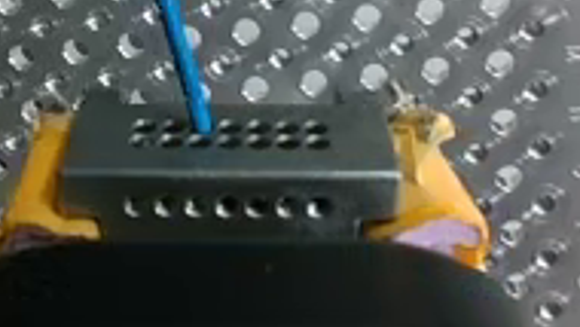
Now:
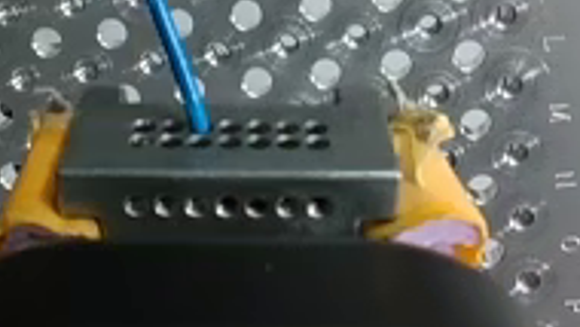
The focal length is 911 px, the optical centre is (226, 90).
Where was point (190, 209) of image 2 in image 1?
moved
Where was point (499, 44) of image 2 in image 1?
out of view
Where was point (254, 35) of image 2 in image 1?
out of view
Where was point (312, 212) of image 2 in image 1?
moved
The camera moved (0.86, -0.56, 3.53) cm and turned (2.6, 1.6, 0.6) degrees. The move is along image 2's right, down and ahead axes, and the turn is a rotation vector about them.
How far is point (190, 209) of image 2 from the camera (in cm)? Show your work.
In image 1: it moved, so can't triangulate
Depth ≈ 12.2 cm
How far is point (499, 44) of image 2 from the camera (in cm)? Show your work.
In image 1: out of view, so can't triangulate
Depth ≈ 25.5 cm
